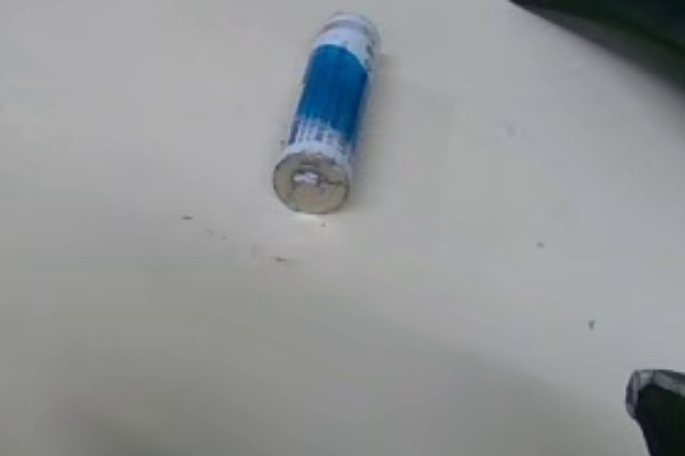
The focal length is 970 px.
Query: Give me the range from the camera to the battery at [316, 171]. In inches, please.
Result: Maybe 6.7 inches.
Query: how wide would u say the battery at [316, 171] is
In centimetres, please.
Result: 1.2 centimetres
